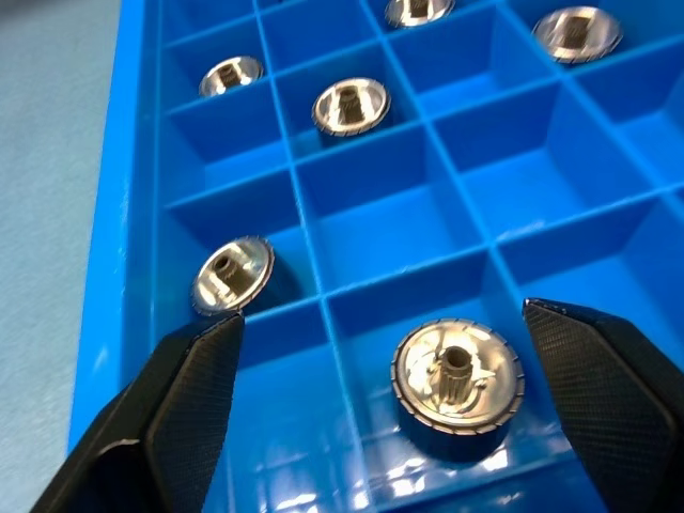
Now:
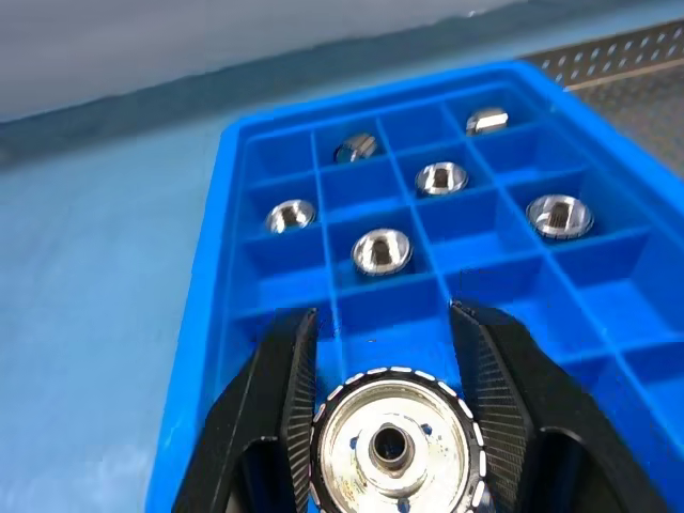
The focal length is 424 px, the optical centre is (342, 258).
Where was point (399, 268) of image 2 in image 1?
[375, 123]
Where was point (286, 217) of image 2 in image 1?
[226, 78]
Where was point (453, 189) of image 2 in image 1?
[434, 18]
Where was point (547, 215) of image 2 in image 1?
[561, 34]
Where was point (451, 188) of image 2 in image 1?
[431, 17]
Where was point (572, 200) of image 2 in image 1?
[593, 12]
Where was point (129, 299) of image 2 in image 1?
[52, 208]
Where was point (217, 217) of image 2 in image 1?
[127, 80]
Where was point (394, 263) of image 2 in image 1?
[369, 120]
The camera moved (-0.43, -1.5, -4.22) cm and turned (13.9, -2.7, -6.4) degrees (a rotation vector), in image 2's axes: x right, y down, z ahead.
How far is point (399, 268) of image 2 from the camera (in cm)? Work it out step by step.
Same point in image 1: (375, 123)
Lens distortion: small
Without the rotation = (375, 123) rotated by (-13.9, 2.7, 6.4) degrees = (402, 235)
Parallax in y = 235 - 268 = -33 px
Pixels from centre = 235 - 258 = -23 px
Depth = (focal length · move down - pixels from centre · move ahead) / parallax = (424 · (-1.5) - (-23) · (-4.22)) / (-33) = (-636 - 97.06) / (-33) = -733.06 / (-33) = 22.2 cm
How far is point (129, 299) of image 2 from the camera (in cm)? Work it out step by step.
Same point in image 1: (52, 208)
Lens distortion: small
Without the rotation = (52, 208) rotated by (-13.9, 2.7, 6.4) degrees = (84, 281)
Parallax in x = 84 - 129 = -45 px
Pixels from centre = 84 - 342 = -258 px
Depth = (focal length · move right - pixels from centre · move ahead) / parallax = (424 · (-0.43) - (-258) · (-4.22)) / (-45) = (-182.32 - 1088.76) / (-45) = -1271.08 / (-45) = 28.2 cm
